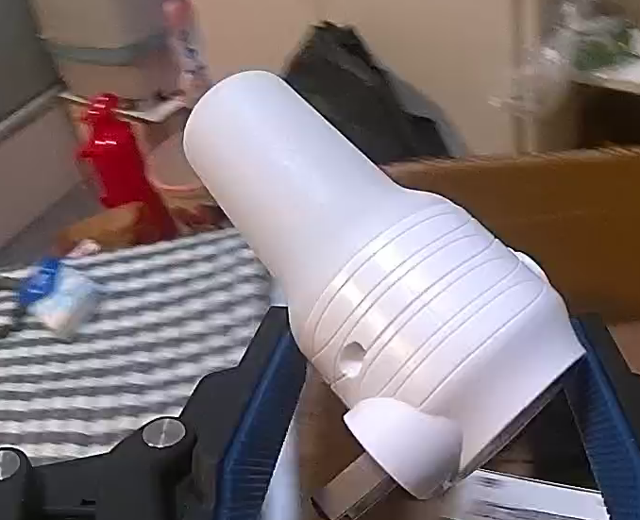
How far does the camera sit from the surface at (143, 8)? 43.4 inches
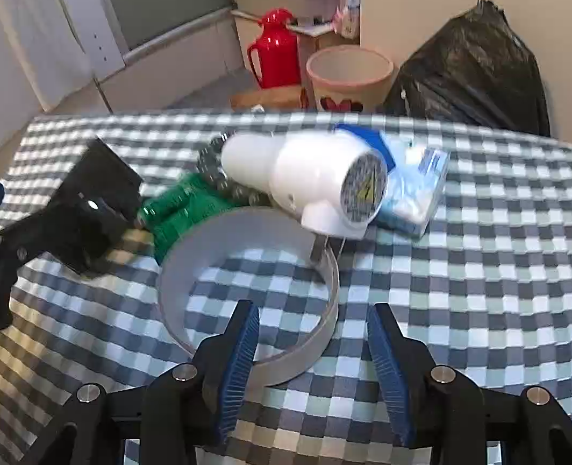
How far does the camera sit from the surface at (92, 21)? 31.5 inches
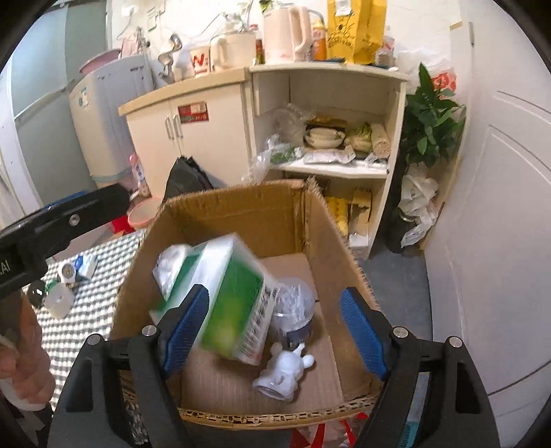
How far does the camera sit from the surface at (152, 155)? 34.2 inches
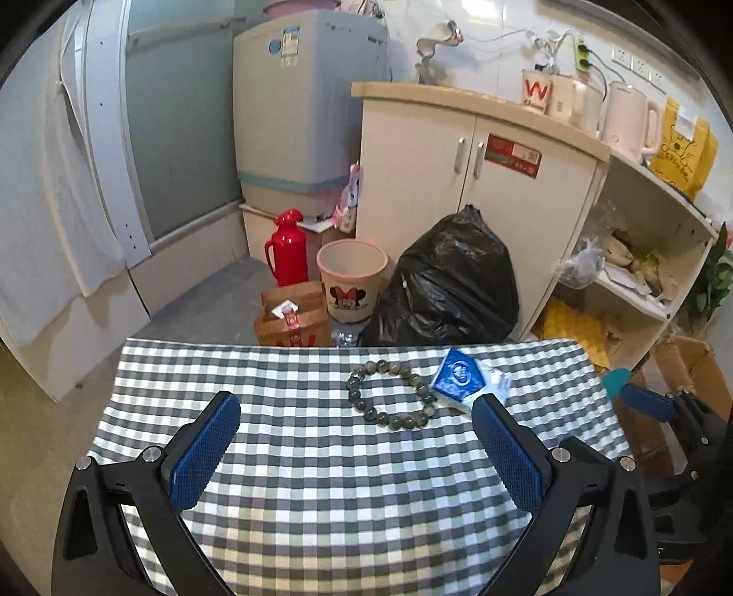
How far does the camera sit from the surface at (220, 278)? 46.9 inches
